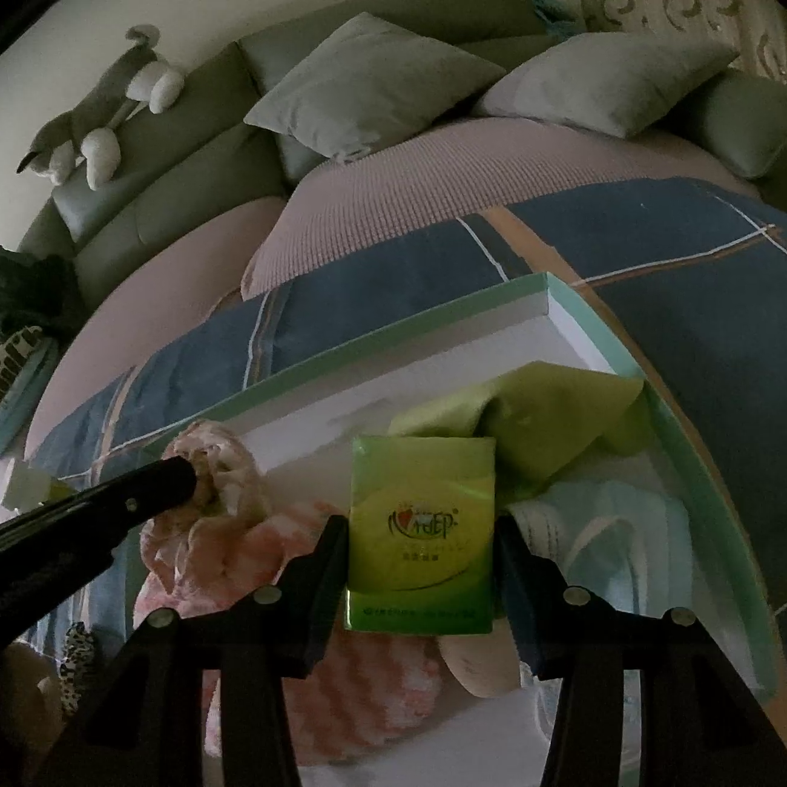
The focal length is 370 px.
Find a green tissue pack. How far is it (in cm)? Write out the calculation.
Pixel: (424, 534)
Opposite edges: (348, 531), (494, 537)
Size in pixels = √((494 − 348)² + (537 − 531)²) = 146 px
Actual size ≈ 4.4 cm
Depth = focal length × actual size ÷ size in pixels = 370 × 4.4 ÷ 146 = 11.2 cm
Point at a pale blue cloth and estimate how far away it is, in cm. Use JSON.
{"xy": [611, 522], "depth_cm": 10.7}
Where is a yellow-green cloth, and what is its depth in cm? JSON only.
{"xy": [557, 419], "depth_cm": 12.3}
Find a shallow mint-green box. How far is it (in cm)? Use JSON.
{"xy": [430, 316], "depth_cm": 19.2}
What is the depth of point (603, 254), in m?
0.22
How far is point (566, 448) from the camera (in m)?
0.13
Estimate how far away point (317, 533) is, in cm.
13.7
